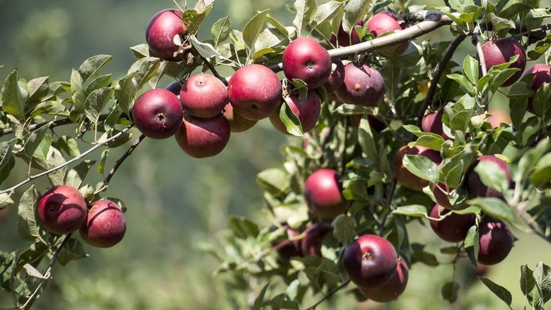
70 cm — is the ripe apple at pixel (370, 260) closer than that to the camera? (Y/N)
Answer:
N
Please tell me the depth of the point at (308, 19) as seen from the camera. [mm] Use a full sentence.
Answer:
The point at (308, 19) is at a depth of 1363 mm.
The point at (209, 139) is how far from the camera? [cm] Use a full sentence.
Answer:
Relative to the camera, the point at (209, 139) sits at a depth of 129.0 cm.
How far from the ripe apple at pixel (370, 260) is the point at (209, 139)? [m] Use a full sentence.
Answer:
As the crow flies, the point at (209, 139) to the ripe apple at pixel (370, 260) is 0.273 m.
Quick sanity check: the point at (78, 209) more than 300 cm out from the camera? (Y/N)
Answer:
N
